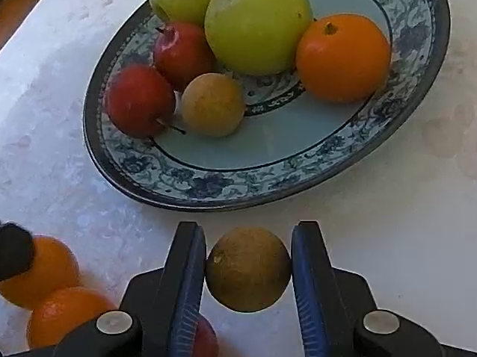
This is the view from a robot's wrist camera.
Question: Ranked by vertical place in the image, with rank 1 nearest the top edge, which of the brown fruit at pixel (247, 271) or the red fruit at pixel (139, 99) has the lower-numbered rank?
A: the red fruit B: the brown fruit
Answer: A

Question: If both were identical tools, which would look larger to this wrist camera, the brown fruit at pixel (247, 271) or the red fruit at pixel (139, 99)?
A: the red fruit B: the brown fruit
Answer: B

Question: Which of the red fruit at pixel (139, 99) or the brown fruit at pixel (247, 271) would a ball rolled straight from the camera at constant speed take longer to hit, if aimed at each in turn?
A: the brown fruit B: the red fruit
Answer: B

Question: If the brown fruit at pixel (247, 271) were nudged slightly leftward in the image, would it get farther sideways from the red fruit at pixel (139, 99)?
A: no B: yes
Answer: A

